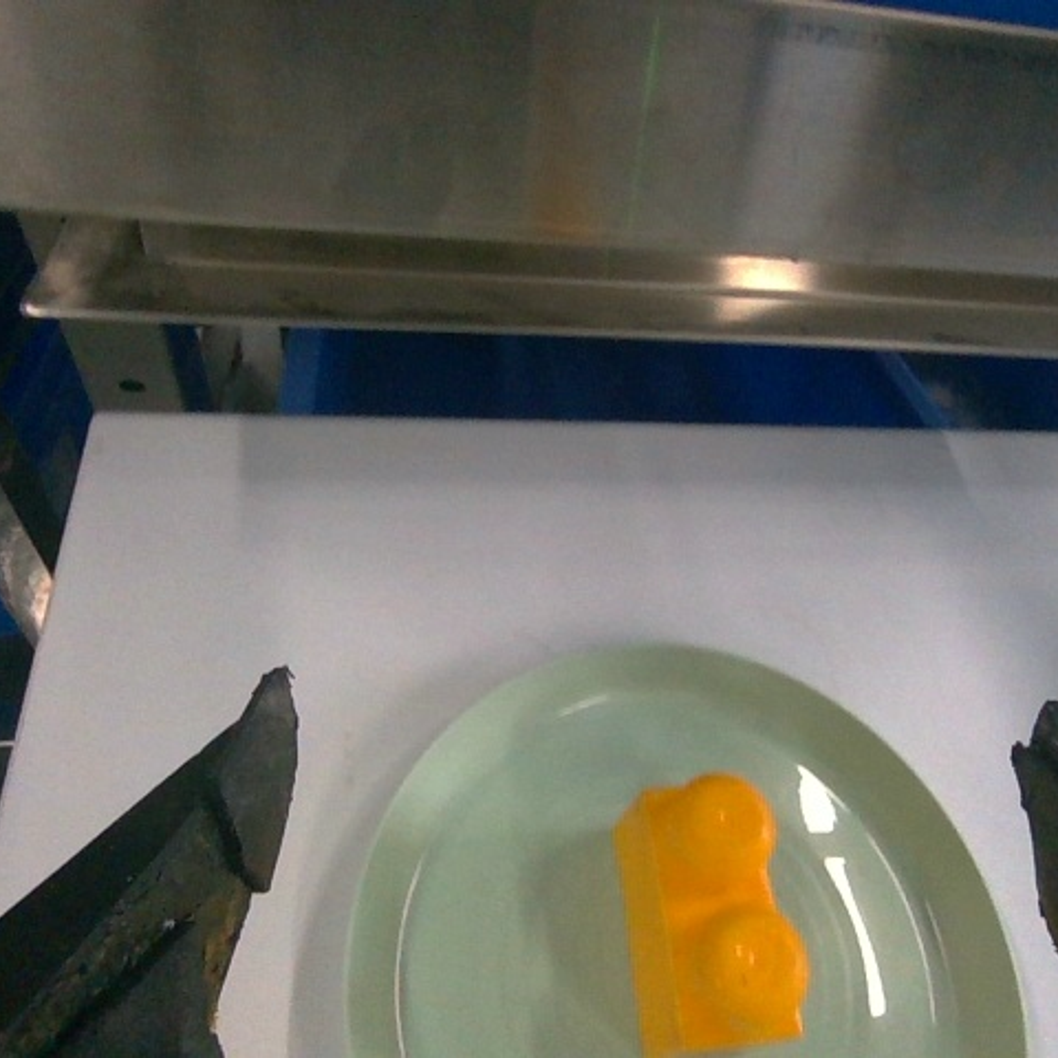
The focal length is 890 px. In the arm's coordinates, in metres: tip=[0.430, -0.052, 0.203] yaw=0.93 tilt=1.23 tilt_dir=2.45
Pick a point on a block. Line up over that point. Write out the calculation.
Block: at (715, 913)
Spot straight below the gripper: (518, 1051)
Error right in the image ≈ 0.040 m
Error up in the image ≈ 0.020 m
Image right, in the arm's axes = (cos(yaw), sin(yaw)) = (cos(0.93), sin(0.93)) = (0.598, 0.802)
Image up, in the arm's axes = (-sin(yaw), cos(yaw)) = (-0.802, 0.598)
Move = error right × image right + error up × image up = 0.040 × (0.598, 0.802) + 0.020 × (-0.802, 0.598) = (0.008, 0.044) m
New position = tip + move = (0.430, -0.052) + (0.008, 0.044) = (0.438, -0.008) m
Distance to move = √(0.008² + 0.044²) = 0.045 m
Already lined up (within 0.02 m)? 0.045 ≥ 0.02, so no
